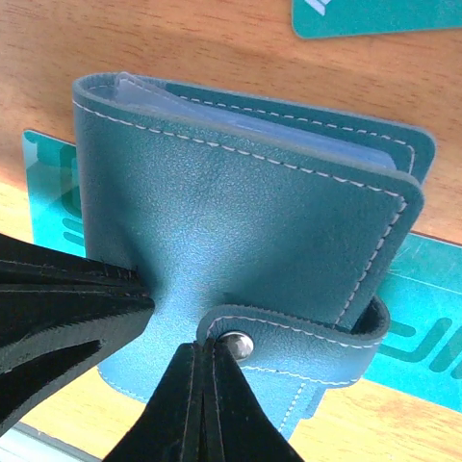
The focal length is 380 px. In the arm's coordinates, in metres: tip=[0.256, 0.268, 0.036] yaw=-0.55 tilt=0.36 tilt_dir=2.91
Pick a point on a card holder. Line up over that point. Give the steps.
Card holder: at (262, 214)
Where the gripper would land: (233, 294)
Offset right in the picture ≈ 0.009 m
Offset up in the picture ≈ 0.042 m
Picture right, in the arm's axes = (cos(yaw), sin(yaw)) = (cos(-0.55), sin(-0.55)) = (0.853, -0.523)
Picture up, in the arm's axes = (-sin(yaw), cos(yaw)) = (0.523, 0.853)
Move = offset right · picture right + offset up · picture up = 0.009 · (0.853, -0.523) + 0.042 · (0.523, 0.853) = (0.030, 0.031) m
Target = tip + move = (0.256, 0.268) + (0.030, 0.031) = (0.286, 0.299) m
Length of the move = √(0.030² + 0.031²) = 0.043 m
Lined up before the move (within 0.02 m)? 0.043 ≥ 0.02, so no
